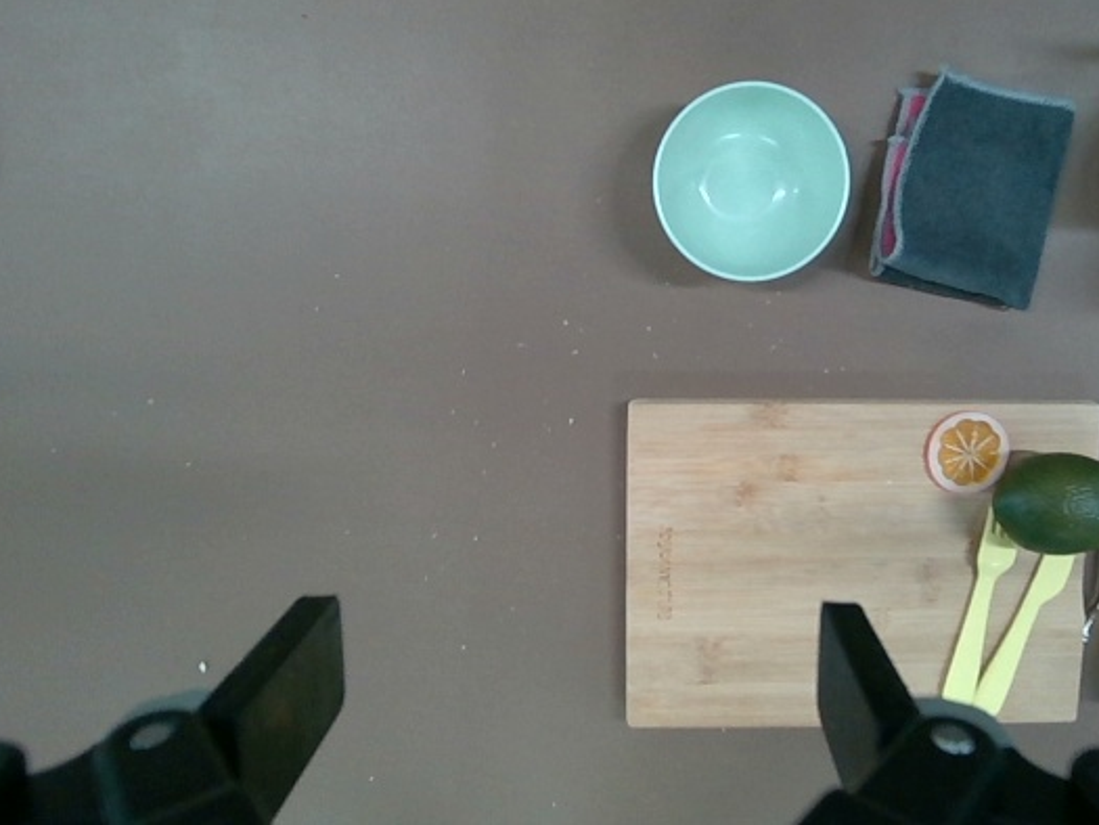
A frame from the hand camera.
1. With respect to the picture, does the cutting board at (773, 509) head down or up to reach the green bowl at (750, 164)?
A. down
B. up
B
2. Move the cutting board at (773, 509), not the camera: which way, horizontally, gets it centred in the image?
A. left
B. right
A
3. Hey, quick question: would the green bowl at (750, 164) be too wide for the gripper if the fingers open to 300mm?
A. No
B. Yes
A
